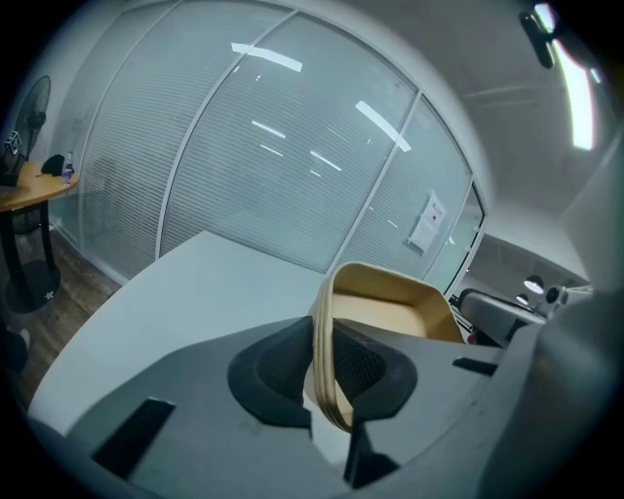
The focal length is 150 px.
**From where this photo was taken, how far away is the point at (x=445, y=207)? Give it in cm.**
That's 107.7 cm.

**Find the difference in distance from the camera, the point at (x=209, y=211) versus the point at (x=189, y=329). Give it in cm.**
Around 43.2 cm deeper.

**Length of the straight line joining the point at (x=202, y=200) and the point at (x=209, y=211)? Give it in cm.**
Best guess: 7.5 cm.

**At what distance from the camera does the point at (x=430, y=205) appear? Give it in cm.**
I'd estimate 102.3 cm.

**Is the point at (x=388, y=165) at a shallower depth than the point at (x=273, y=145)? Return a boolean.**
false

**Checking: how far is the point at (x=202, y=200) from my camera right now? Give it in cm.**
Depth: 65.7 cm.

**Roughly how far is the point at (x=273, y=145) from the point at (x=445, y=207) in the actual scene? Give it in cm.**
approx 149.4 cm

